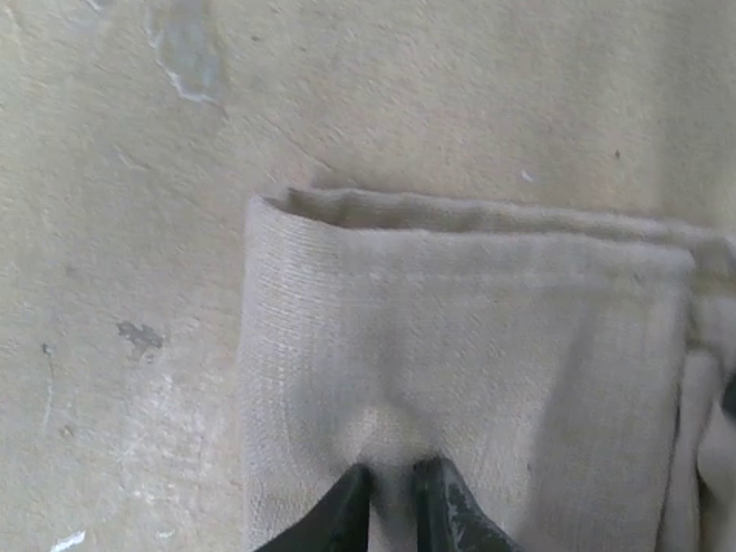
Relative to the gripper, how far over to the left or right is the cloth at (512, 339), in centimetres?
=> right by 2.4 centimetres
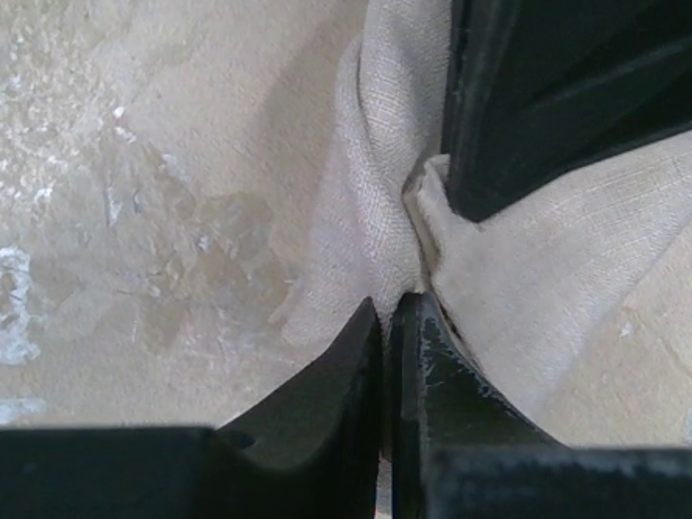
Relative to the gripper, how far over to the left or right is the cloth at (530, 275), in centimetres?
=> right by 3.2 centimetres
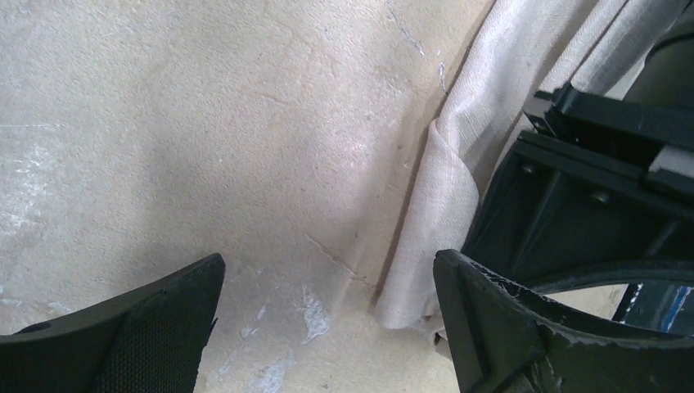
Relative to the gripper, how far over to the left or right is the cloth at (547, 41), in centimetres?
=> right by 11.6 centimetres
